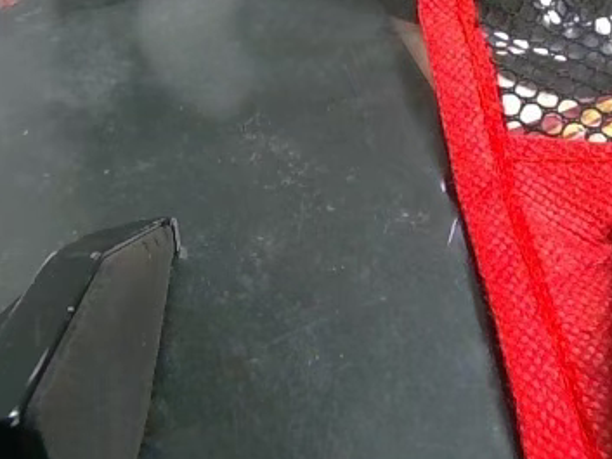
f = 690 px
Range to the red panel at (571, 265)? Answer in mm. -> 101mm
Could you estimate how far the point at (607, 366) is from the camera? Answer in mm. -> 94mm
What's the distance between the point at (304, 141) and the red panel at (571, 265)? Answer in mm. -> 48mm
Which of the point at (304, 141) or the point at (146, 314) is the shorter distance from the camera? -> the point at (146, 314)
